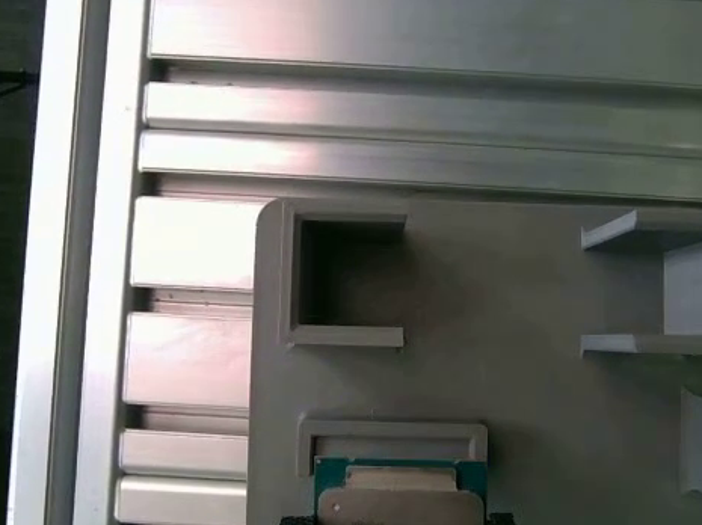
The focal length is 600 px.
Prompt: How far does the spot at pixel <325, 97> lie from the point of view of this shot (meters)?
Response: Maybe 0.212 m.

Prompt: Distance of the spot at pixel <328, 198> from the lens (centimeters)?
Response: Around 20.9 cm.

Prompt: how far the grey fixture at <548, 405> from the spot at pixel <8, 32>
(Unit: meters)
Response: 1.256 m

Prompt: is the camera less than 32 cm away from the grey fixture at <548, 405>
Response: yes

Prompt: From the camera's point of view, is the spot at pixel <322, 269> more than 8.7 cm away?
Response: yes

